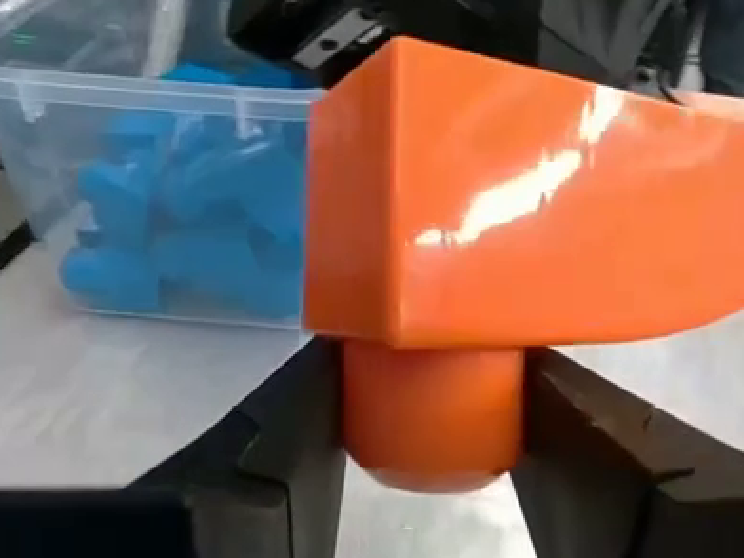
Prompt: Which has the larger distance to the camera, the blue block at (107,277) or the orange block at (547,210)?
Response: blue block

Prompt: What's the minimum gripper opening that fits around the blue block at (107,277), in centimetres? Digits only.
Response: 5.4

